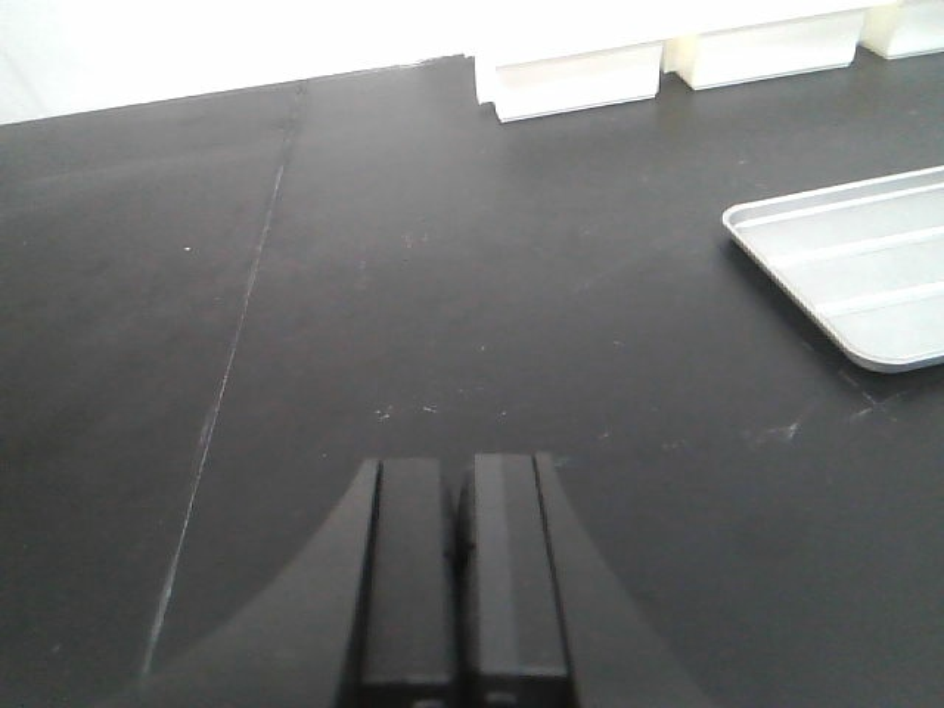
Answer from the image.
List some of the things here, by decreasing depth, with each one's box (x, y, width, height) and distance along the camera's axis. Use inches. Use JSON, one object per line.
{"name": "white plastic bin", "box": [476, 43, 186, 79], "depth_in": 22.5}
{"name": "white plastic bin", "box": [664, 10, 200, 80], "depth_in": 22.4}
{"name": "silver metal tray", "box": [723, 165, 221, 207], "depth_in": 14.5}

